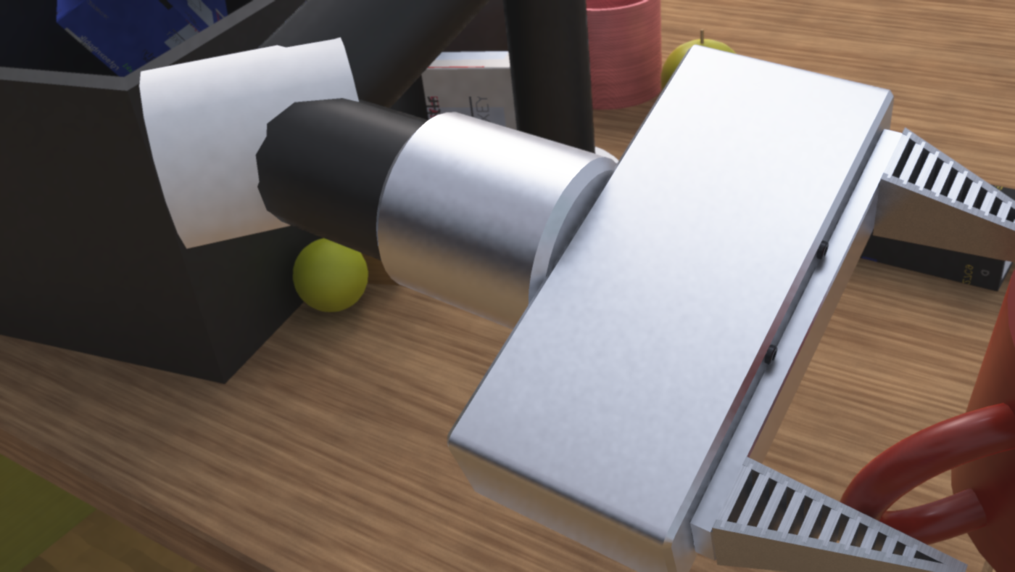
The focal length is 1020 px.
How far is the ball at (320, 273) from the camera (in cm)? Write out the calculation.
True size ≈ 4.1 cm
Opposite edges: (295, 264), (364, 291)
Apparent size = √((364 − 295)² + (291 − 264)²) = 74 px
Distance from the camera = focal length × true size / apparent size = 1020 × 4.1 / 74 = 56.5 cm
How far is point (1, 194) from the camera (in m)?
0.535
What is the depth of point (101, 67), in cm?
81.2
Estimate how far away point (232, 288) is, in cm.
54.4
